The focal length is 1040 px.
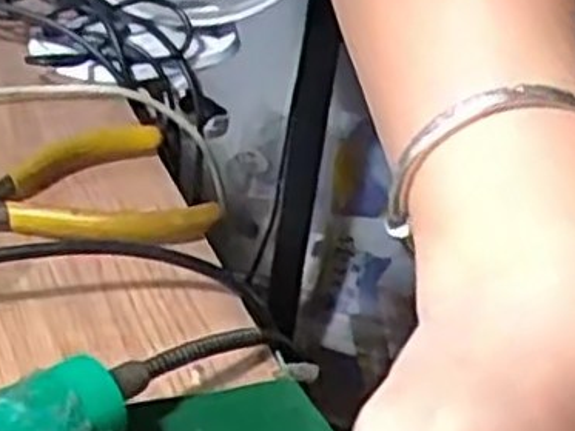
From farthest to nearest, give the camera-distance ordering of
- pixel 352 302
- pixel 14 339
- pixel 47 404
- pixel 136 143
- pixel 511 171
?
pixel 352 302
pixel 136 143
pixel 14 339
pixel 47 404
pixel 511 171

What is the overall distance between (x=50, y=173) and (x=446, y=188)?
0.232 m

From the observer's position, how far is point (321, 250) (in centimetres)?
150.4

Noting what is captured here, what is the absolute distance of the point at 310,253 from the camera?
150.4 centimetres

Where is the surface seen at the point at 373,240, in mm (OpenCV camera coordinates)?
(120, 36, 1454)

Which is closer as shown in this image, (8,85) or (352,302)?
(8,85)

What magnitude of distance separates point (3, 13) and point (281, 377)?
324 millimetres

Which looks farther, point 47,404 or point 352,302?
point 352,302

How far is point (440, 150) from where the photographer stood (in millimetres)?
235

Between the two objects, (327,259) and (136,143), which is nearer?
(136,143)

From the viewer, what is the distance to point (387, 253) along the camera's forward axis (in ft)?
4.717

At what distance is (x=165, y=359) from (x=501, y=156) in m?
0.118

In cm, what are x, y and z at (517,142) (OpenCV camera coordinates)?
(5.1, -1.6, 23.3)

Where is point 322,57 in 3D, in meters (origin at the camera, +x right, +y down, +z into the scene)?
(0.042, -0.187, 1.248)

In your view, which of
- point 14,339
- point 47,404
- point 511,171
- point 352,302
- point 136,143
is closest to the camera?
point 511,171

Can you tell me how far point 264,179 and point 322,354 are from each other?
0.880ft

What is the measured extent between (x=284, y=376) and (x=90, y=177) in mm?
153

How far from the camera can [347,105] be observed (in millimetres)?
1379

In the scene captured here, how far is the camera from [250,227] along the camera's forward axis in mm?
1566

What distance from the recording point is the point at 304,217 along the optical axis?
1461mm

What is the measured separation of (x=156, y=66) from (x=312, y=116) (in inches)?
31.61

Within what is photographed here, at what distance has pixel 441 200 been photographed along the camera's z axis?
234 millimetres

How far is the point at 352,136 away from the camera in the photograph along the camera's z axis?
144.2 cm
